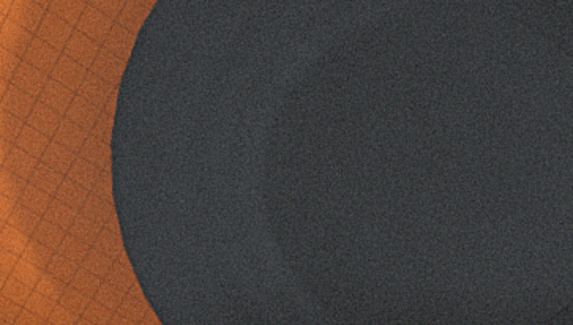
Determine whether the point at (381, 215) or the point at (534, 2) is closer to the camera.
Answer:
The point at (534, 2).
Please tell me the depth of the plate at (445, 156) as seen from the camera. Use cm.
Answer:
30.8 cm.
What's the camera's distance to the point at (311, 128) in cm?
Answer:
31.5 cm.
